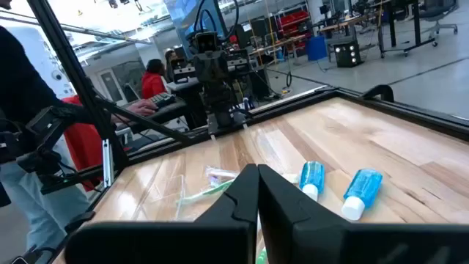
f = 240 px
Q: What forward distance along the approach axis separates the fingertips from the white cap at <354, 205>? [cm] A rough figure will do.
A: 15 cm
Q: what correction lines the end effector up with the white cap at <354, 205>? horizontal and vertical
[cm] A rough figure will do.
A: Right by 14 cm, then down by 13 cm
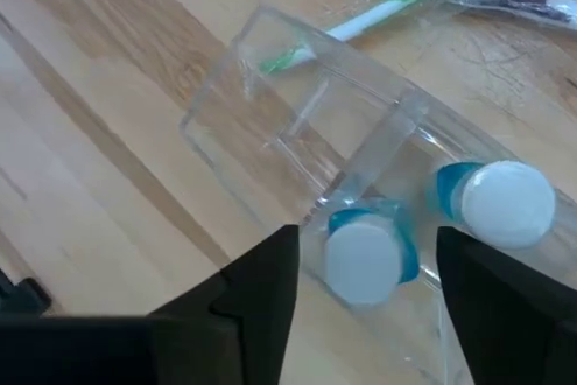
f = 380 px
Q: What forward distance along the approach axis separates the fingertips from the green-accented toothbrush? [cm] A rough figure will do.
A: 11 cm
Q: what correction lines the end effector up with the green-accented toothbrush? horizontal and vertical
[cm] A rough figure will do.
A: Left by 0 cm, then up by 6 cm
